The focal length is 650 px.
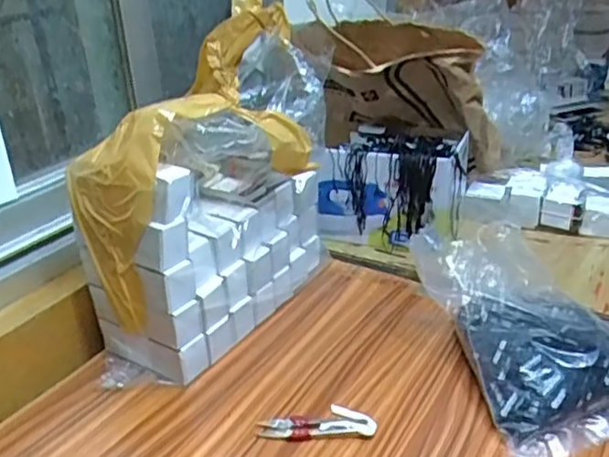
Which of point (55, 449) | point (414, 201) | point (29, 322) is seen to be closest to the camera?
point (55, 449)

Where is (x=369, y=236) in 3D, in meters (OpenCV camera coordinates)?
(0.089, 0.011, 0.881)

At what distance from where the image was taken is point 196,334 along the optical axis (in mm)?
656

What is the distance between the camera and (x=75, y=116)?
87.1 centimetres

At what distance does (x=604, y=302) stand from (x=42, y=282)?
630 millimetres

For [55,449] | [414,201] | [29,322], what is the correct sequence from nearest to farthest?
[55,449]
[29,322]
[414,201]

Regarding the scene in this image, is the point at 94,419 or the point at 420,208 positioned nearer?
the point at 94,419

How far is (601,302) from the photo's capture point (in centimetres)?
73.4

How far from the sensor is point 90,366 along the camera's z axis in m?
0.696

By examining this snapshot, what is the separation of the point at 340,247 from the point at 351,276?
72mm

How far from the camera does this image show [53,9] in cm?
77.4

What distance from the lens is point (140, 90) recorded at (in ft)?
2.759

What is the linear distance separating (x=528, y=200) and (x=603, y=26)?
3.517 ft

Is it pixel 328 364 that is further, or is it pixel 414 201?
pixel 414 201

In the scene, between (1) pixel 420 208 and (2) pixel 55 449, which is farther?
(1) pixel 420 208

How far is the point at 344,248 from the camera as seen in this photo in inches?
35.26

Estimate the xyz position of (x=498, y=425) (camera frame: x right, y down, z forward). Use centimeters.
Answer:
(17.3, 17.6, 57.9)

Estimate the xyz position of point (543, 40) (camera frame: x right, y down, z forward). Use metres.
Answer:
(0.517, -0.407, 1.404)

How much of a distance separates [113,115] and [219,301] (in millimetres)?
310

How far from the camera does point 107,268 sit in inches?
25.51

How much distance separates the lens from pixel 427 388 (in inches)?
25.41

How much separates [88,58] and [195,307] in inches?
14.31

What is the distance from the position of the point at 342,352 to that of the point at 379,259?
195mm
